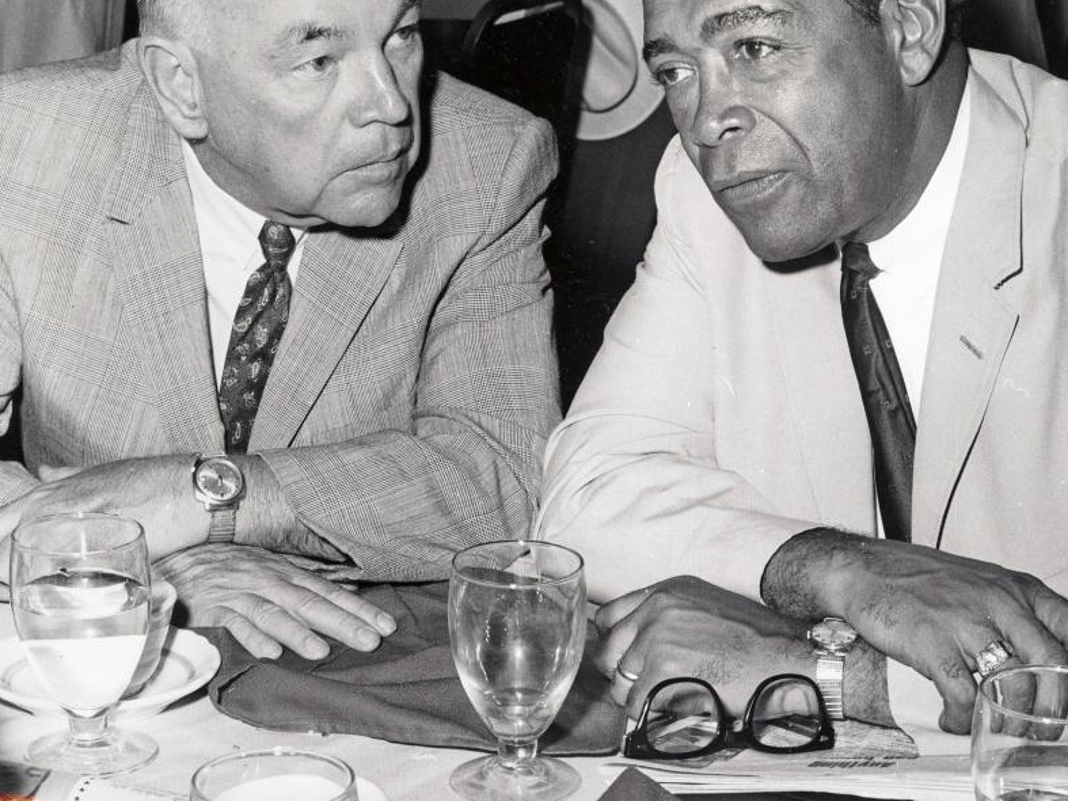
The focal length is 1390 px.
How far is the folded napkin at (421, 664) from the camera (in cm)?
102.6
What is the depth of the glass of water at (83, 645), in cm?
98.5
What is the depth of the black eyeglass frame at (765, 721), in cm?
102.1
